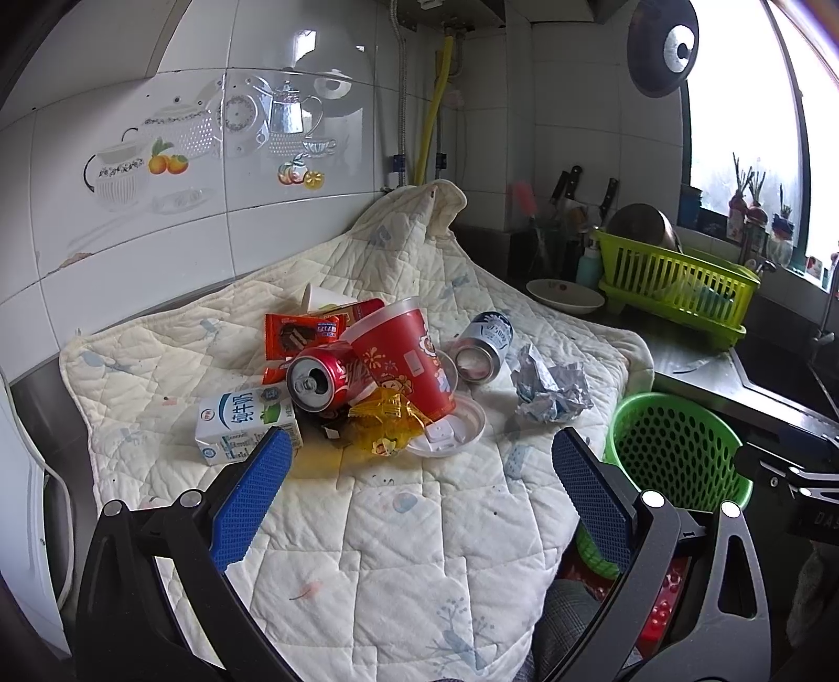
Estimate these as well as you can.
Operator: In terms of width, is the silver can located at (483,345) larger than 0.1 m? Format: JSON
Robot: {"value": false}
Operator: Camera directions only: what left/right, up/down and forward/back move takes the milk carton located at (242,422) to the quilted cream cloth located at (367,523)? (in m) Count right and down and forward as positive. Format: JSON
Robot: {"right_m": 0.127, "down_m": 0.069, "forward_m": -0.039}
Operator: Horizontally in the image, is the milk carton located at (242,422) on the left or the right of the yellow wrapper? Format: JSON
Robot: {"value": "left"}
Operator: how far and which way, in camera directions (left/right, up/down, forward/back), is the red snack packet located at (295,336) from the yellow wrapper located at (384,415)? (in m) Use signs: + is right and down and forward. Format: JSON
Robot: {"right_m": -0.136, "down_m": -0.065, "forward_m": 0.146}
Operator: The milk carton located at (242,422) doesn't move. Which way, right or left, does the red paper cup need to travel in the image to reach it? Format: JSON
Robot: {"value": "left"}
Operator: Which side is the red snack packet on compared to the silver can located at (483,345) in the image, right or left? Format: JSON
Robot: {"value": "left"}
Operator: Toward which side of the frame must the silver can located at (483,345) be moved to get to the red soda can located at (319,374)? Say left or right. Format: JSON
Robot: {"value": "left"}
